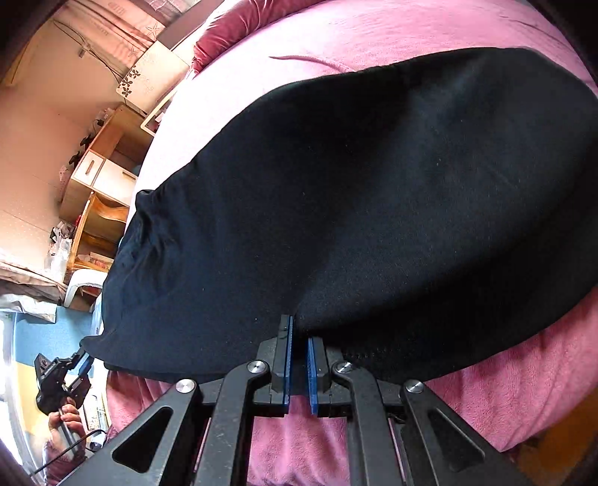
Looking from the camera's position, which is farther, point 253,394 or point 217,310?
point 217,310

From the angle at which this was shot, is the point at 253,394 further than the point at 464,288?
No

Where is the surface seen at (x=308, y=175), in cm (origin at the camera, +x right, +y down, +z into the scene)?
(0.8, -5.6, 14.5)

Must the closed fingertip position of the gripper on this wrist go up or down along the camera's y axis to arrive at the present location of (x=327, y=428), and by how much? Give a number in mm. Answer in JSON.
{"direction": "down", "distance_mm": 70}

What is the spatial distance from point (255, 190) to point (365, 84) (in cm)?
11.6

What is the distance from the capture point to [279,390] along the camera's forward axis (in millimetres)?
74

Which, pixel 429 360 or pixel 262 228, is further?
pixel 262 228

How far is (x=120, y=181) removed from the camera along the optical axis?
45.71 inches

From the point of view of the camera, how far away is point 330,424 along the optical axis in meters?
0.118

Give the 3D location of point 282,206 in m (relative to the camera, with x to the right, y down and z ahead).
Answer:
(-0.010, -0.037, 0.152)

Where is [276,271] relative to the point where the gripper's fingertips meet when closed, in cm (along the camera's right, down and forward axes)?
(-1.4, -3.0, 2.0)

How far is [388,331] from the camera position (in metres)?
0.110

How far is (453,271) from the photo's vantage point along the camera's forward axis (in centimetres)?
9.2

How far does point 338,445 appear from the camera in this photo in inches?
4.29

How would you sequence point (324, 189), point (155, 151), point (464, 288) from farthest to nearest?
point (155, 151), point (324, 189), point (464, 288)

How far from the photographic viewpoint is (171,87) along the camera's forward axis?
1.170 meters

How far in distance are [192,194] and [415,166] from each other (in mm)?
190

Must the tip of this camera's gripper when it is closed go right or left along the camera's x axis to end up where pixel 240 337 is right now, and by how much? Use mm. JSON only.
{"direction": "left", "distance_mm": 40}

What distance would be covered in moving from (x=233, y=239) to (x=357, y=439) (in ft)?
0.505

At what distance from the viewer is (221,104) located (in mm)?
320

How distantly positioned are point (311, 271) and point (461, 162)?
0.112 meters

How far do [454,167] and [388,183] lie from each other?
42mm

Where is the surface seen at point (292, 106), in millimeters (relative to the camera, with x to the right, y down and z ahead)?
(-3, -109, 135)

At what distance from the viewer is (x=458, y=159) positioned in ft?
0.324

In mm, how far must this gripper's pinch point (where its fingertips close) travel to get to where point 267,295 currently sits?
31

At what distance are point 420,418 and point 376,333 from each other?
6.2 centimetres

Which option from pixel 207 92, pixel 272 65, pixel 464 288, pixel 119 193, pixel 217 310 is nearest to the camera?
pixel 464 288
